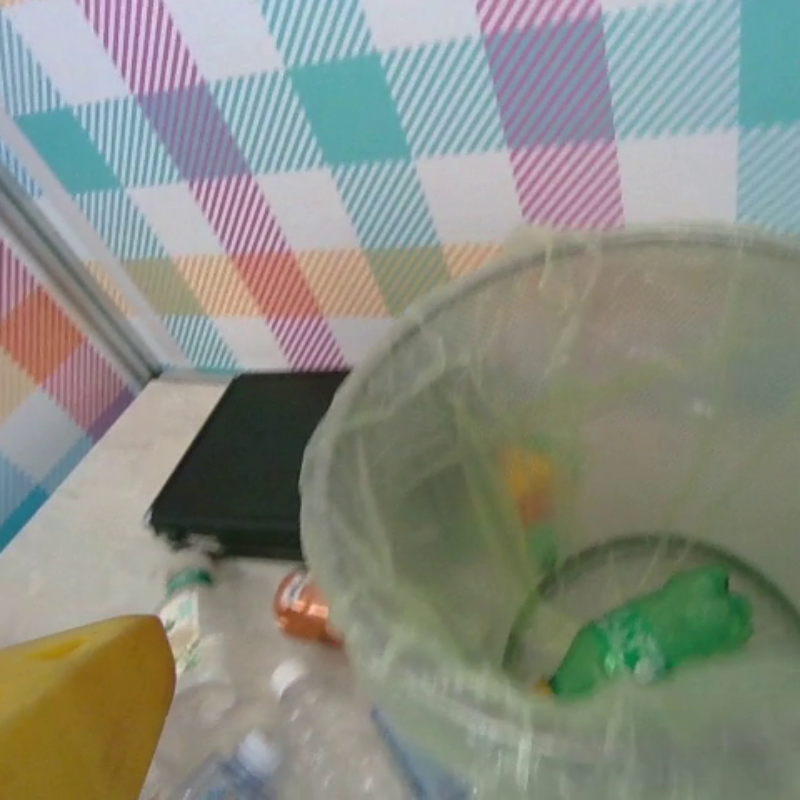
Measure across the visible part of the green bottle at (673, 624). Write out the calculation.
Actual span ≈ 14.2 cm
Edges: (554, 673), (742, 596)
Span in pixels = √((742 - 554)² + (673 - 596)²) = 203 px
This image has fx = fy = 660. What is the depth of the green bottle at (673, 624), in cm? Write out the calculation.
Depth = focal length · actual span / span in pixels = 660 · 14.2 / 203 = 46.2 cm
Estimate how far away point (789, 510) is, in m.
0.400
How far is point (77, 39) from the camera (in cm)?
57.3
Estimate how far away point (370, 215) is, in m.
0.621
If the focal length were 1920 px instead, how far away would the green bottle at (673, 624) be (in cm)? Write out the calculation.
Depth = focal length · actual span / span in pixels = 1920 · 14.2 / 203 = 134.3 cm
